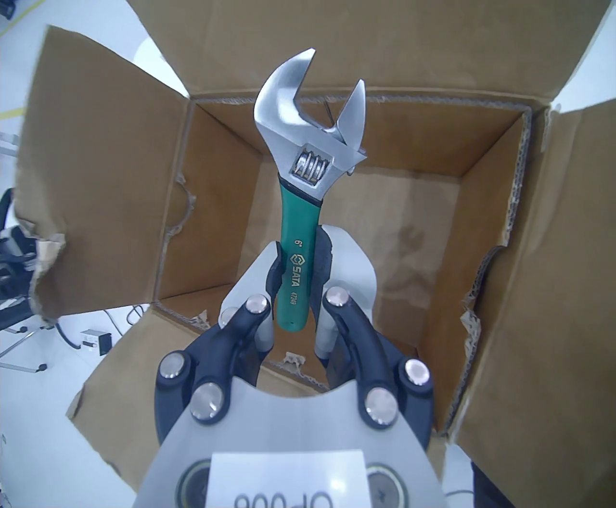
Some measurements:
Prompt: Tell me how far into the scene pixel (140,261) sits, measured from the camera.
Response: 9.1 inches

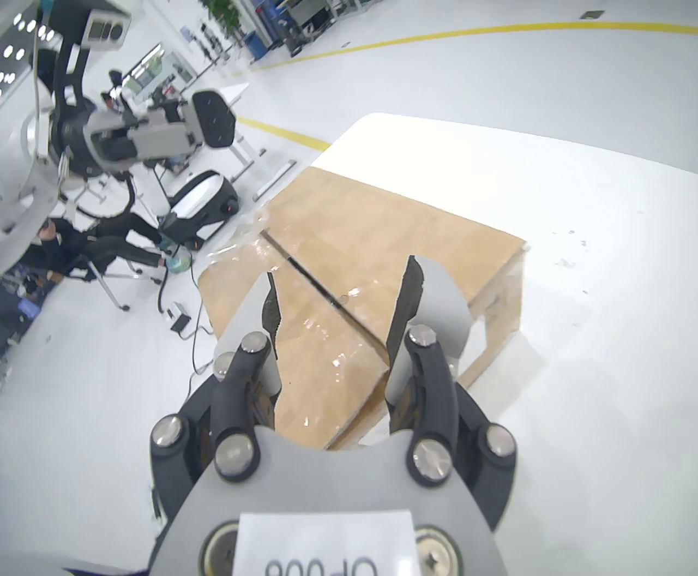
Prompt: Tell me how far into the scene pixel (210,22) sits, measured from the camera.
Response: 187.8 inches

